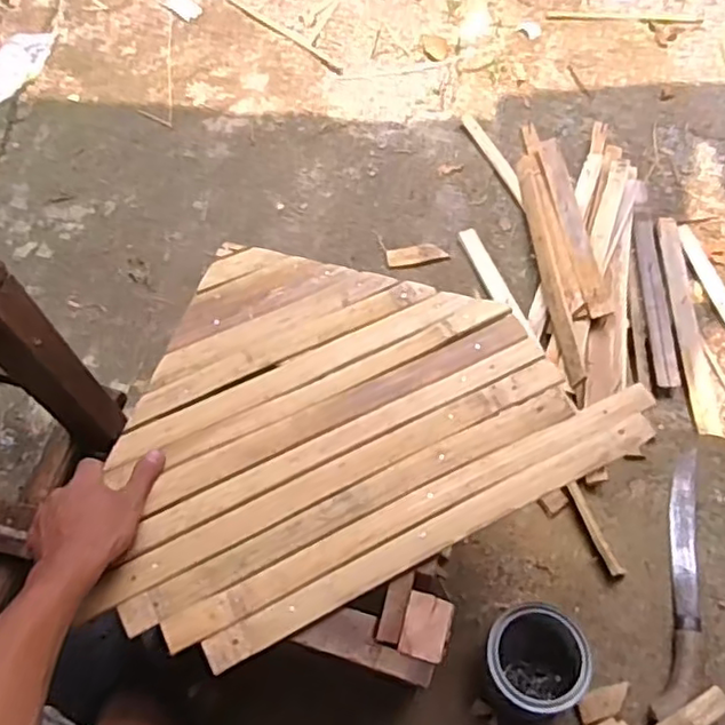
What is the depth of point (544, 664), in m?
0.73
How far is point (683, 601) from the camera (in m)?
0.86
